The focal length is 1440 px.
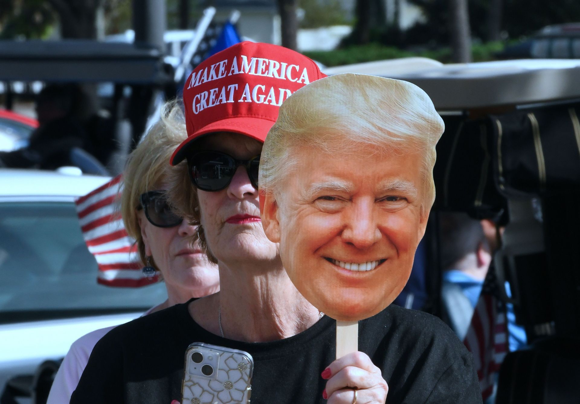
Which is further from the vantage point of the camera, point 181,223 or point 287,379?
point 181,223

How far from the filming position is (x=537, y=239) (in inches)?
229

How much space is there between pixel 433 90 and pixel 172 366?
2.56 m

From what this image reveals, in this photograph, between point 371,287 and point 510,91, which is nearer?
point 371,287

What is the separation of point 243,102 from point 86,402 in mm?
735

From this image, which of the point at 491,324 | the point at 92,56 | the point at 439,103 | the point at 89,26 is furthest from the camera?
the point at 89,26

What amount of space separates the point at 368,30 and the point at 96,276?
60.9 metres

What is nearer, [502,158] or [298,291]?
[298,291]

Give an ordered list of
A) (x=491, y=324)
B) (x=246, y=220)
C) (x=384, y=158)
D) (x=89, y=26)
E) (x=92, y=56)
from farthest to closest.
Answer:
(x=89, y=26), (x=92, y=56), (x=491, y=324), (x=246, y=220), (x=384, y=158)

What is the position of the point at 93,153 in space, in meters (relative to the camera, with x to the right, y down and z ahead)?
(-1.97, -0.49, 14.44)

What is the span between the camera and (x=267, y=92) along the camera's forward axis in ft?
10.6

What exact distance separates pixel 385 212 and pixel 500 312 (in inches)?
152

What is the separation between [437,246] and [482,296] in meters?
0.34

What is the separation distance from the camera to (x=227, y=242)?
302cm

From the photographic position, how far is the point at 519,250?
229 inches

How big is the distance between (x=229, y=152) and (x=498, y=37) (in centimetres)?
5713

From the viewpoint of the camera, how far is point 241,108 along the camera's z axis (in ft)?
10.4

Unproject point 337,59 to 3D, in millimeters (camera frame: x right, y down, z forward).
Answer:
(1862, -5586, 56437)

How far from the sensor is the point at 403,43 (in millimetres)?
66875

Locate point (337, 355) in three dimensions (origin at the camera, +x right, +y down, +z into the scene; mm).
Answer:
(85, 273, 2574)

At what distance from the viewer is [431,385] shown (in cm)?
284

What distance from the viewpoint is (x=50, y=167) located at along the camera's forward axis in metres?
12.6

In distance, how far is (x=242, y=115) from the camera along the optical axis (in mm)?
3158
